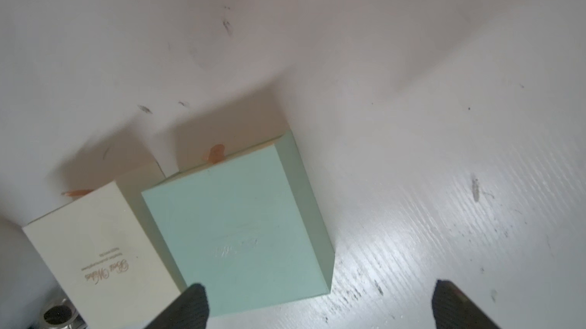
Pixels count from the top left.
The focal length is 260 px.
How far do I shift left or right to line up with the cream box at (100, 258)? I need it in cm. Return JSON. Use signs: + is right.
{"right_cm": -14}
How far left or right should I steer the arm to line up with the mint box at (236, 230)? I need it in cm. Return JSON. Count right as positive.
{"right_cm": -4}
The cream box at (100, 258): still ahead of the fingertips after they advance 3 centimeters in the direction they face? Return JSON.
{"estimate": true}
